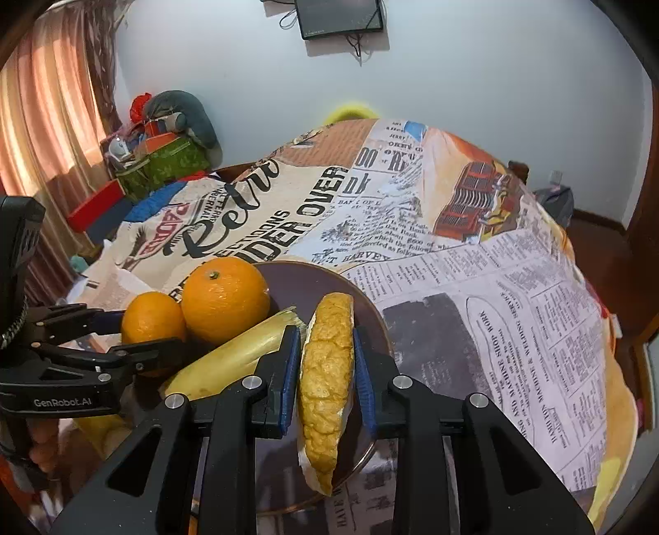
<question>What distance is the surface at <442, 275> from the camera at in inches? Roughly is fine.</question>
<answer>Around 8 inches.</answer>
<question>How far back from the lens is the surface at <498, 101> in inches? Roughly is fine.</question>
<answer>Around 33 inches.</answer>
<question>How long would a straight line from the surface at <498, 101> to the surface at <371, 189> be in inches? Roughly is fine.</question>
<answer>Around 47 inches.</answer>
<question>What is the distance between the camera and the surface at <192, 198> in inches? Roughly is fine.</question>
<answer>Around 32 inches.</answer>
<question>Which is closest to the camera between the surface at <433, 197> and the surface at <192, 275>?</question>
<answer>The surface at <192, 275>.</answer>
